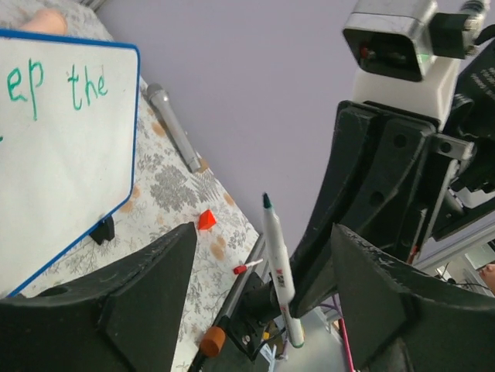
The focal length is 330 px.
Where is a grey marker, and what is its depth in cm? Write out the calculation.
Pixel: (156, 93)
Edges: (150, 85), (199, 168)
Size in the image = sqrt((199 - 150)^2 + (168 - 85)^2) = 96 px
Real size ≈ 22.9 cm
Distance from the camera = focal length * real size / size in the image = 330 * 22.9 / 96 = 78.7 cm
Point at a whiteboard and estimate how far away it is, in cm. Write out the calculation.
Pixel: (38, 92)
Edges: (27, 282), (38, 34)
Size in the image = sqrt((38 - 27)^2 + (282 - 34)^2) = 248 px
Real size ≈ 21.0 cm
Distance from the camera = focal length * real size / size in the image = 330 * 21.0 / 248 = 27.9 cm
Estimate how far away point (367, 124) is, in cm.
18.7
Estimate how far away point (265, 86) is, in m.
0.820
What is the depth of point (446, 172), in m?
0.187
